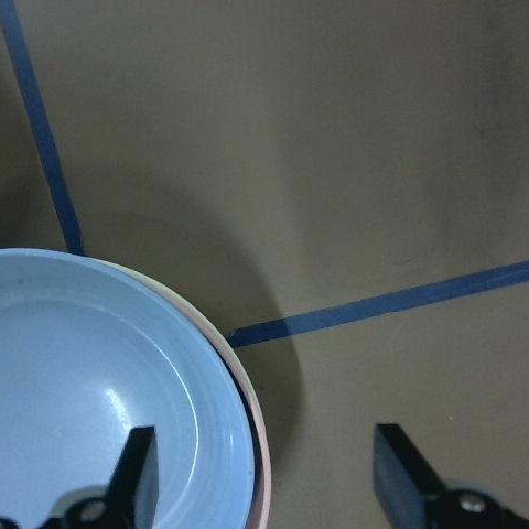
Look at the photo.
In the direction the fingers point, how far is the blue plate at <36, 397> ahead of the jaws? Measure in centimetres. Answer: 10.9
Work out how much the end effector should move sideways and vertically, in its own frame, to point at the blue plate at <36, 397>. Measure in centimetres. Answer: left by 11.4, then down by 2.4
